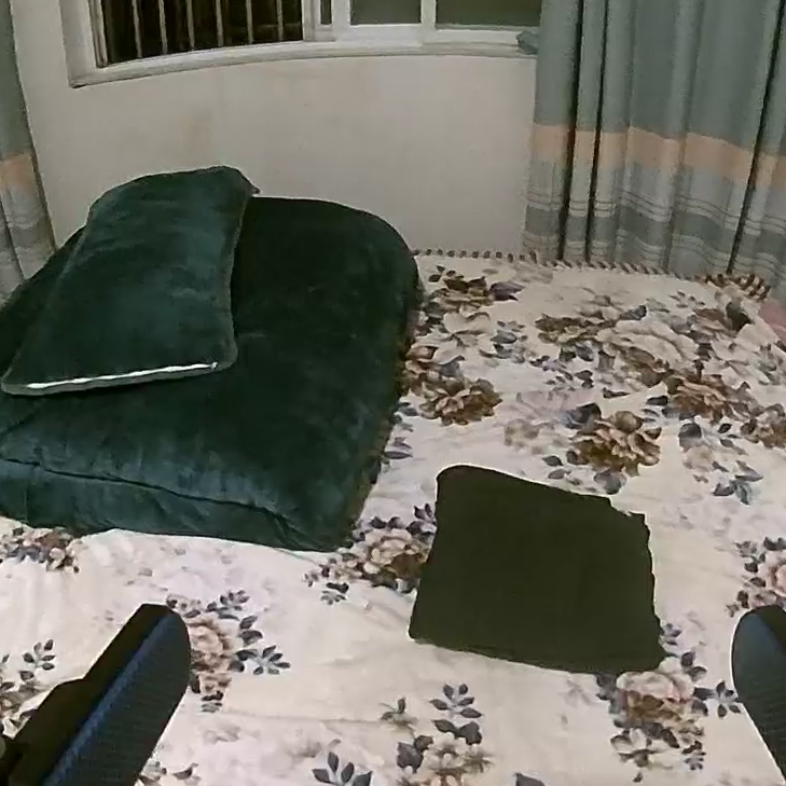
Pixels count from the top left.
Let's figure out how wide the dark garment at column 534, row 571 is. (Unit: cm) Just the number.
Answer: 30.1
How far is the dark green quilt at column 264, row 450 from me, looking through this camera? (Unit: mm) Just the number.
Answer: 868
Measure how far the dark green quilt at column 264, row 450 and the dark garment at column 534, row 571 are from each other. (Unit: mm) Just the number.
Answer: 394
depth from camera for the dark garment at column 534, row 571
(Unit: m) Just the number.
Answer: 0.838
